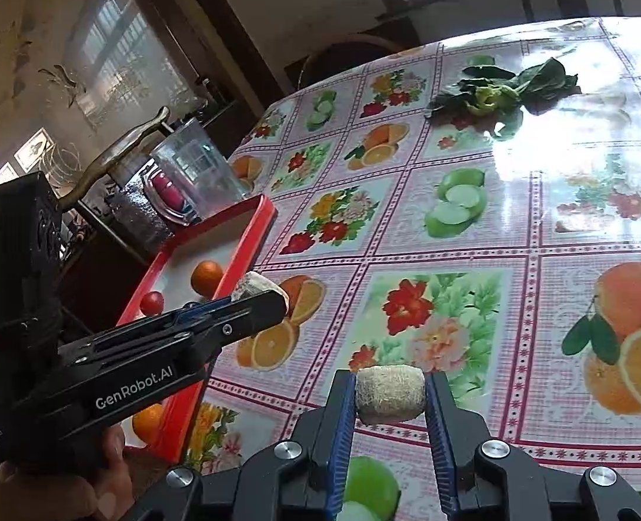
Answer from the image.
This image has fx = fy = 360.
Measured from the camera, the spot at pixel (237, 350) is 0.285 m away.
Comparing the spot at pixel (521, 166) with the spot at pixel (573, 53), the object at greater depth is the spot at pixel (573, 53).
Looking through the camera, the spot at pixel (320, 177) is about 0.439 m away.
